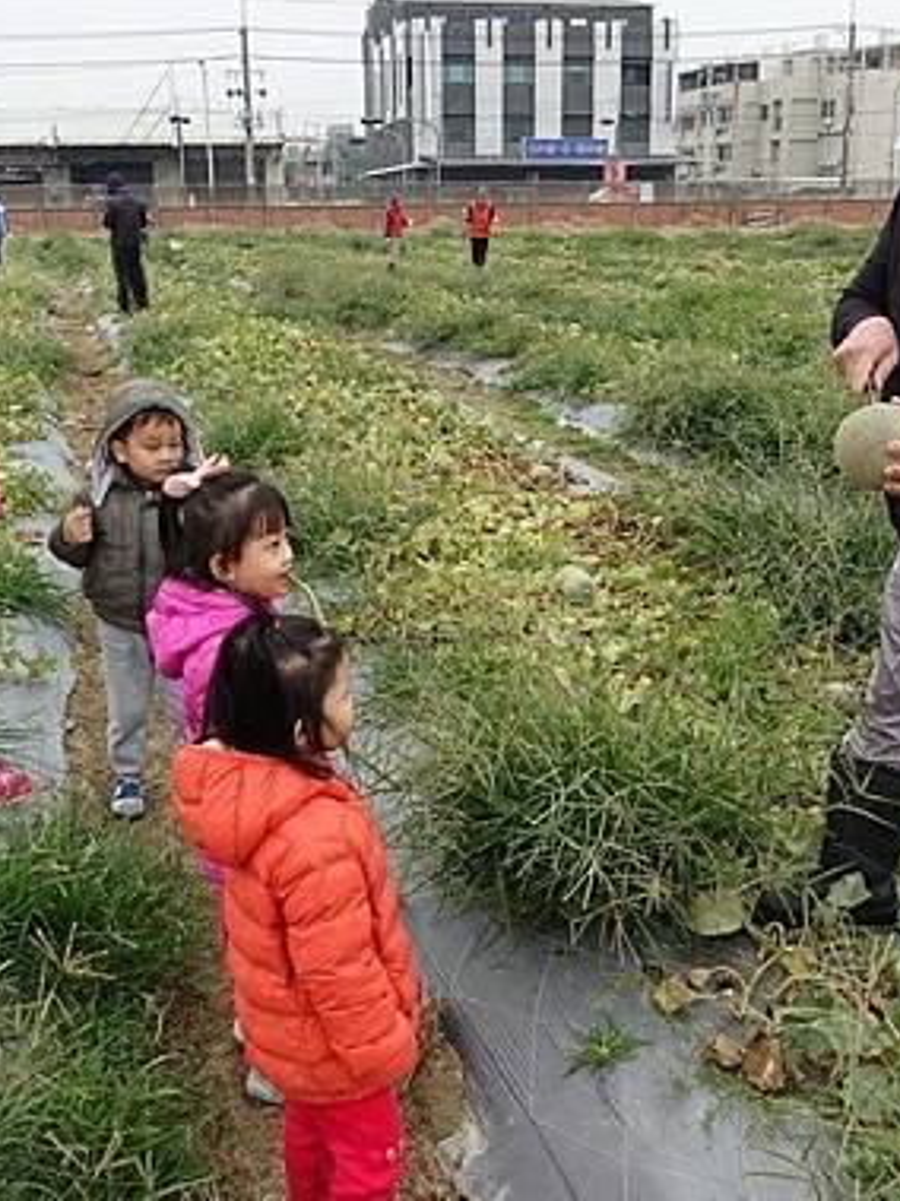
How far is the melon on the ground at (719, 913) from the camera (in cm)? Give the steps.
Endpoints: (688, 913), (749, 913)
Real size ≈ 15.3 cm
Size in pixels = 749 - 688 = 61 px
Focal length ≈ 1290 px
Distance = focal length * real size / size in pixels = 1290 * 15.3 / 61 = 323.6 cm
